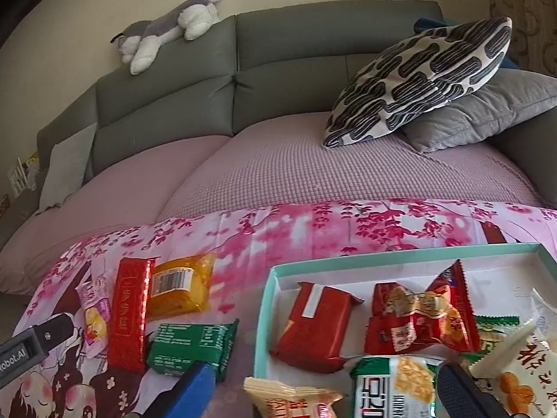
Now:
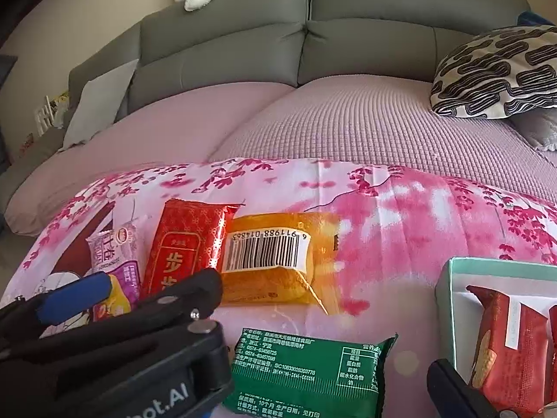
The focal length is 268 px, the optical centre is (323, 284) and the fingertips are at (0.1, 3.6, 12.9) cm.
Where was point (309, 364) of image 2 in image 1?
[188, 337]
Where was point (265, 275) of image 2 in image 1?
[170, 295]
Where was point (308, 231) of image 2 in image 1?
[193, 266]
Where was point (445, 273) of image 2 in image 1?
[270, 277]
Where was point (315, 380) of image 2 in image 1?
[189, 344]
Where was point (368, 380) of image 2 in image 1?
[215, 342]
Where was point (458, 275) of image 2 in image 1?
[286, 277]
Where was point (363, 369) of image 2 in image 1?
[213, 337]
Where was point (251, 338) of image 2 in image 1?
[163, 327]
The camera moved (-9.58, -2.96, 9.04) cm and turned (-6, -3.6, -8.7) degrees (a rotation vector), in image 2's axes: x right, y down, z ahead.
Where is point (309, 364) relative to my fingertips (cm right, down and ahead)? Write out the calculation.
Match in image 1: (188, 337)
Lens distortion: too large to triangulate
Depth by eye ≈ 11.5 cm
Right of the camera = (x - centre x) × depth / focal length = (309 - 323) × 11.5 / 268 = -0.6 cm
Down from the camera = (y - centre y) × depth / focal length = (364 - 284) × 11.5 / 268 = 3.4 cm
From the fingertips = (right, down, depth) - fingertips = (-0.6, 3.4, 11.5) - (0.1, 3.6, 12.9) = (-0.7, -0.2, -1.4) cm
Would closing now pinch that exact spot? yes
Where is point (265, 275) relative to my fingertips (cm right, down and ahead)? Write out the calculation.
Match in image 1: (170, 295)
Lens distortion: too large to triangulate
Depth by eye ≈ 13.6 cm
Right of the camera = (x - centre x) × depth / focal length = (265 - 323) × 13.6 / 268 = -2.9 cm
Down from the camera = (y - centre y) × depth / focal length = (275 - 284) × 13.6 / 268 = -0.5 cm
From the fingertips = (right, down, depth) - fingertips = (-2.9, -0.5, 13.6) - (0.1, 3.6, 12.9) = (-3.0, -4.1, 0.7) cm
Would closing now pinch that exact spot? no
